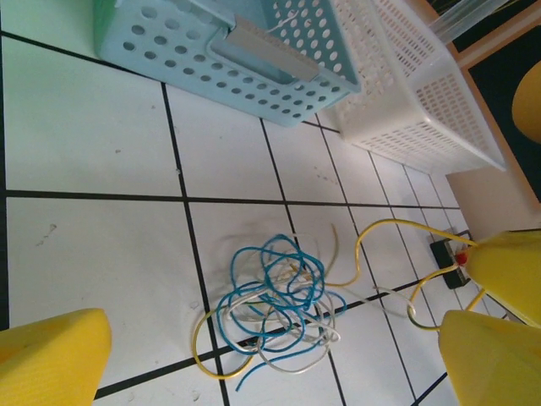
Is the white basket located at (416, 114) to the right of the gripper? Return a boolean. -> true
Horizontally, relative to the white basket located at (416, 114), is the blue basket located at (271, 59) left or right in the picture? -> left
